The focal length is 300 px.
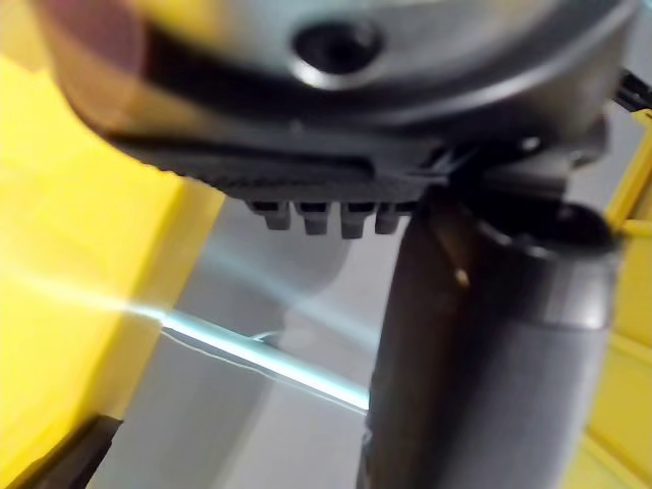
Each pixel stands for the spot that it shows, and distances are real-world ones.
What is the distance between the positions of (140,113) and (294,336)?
0.87 meters

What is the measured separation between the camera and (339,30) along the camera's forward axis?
0.04m

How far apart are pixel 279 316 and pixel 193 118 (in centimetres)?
85.6

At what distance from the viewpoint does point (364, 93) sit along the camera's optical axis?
4.2 centimetres

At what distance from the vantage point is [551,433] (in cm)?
4.7

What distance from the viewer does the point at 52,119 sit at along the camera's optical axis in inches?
5.72

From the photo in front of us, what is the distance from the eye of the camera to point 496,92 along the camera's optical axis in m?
0.04

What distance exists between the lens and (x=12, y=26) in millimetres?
105

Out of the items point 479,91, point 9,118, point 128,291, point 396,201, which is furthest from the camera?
point 128,291

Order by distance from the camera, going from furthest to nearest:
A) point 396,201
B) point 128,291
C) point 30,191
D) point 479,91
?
point 128,291, point 30,191, point 396,201, point 479,91

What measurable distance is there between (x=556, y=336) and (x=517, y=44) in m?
0.04

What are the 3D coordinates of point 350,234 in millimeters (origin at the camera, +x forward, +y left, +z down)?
(128, -5, -11)

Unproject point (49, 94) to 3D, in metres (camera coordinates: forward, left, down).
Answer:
(0.136, 0.132, -0.077)

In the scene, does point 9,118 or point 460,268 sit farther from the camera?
point 9,118

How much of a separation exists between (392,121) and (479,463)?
5.5cm

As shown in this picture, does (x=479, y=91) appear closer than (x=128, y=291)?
Yes

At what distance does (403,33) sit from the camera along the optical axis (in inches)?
1.51

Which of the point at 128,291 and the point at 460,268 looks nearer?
the point at 460,268

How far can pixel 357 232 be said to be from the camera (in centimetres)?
12.7

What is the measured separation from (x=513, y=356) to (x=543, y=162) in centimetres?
3.1

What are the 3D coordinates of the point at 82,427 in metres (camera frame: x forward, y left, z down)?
(0.374, 0.316, 0.203)

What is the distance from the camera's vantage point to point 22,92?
0.12 meters

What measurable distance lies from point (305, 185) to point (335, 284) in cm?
78.3
